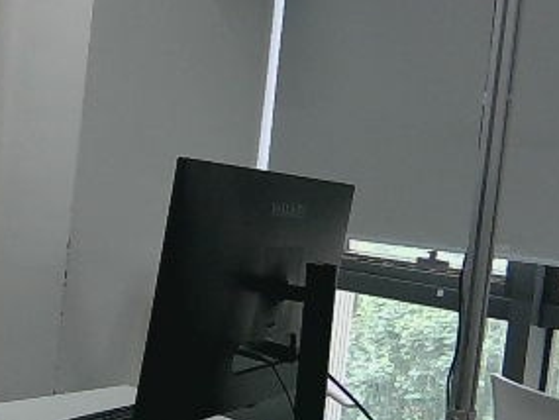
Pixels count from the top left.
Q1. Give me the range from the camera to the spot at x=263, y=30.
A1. 287.8 cm

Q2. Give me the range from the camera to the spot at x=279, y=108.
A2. 293.7 cm

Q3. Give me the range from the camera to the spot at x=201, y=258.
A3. 104.1 cm

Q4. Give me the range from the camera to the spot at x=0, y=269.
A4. 240.0 cm

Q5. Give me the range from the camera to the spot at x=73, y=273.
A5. 232.0 cm

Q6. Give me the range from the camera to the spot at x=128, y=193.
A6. 245.3 cm

